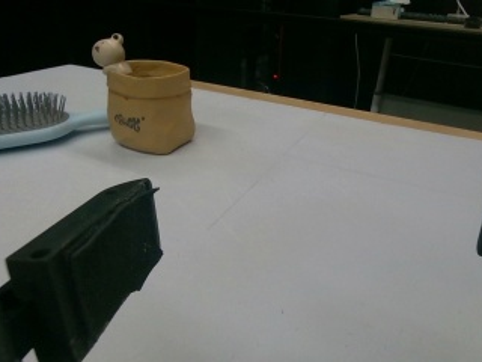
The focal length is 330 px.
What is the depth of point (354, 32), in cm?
113.6
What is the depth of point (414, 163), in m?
0.335
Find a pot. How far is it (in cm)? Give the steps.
Location: (151, 106)
Opposite edges: (107, 110), (189, 104)
Apparent span = sqrt((189 - 107)**2 + (110 - 104)**2) = 82 px
Actual span ~ 7.8 cm
Distance from the camera = focal length * actual span / apparent span = 330 * 7.8 / 82 = 31.4 cm
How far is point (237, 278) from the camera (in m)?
0.194
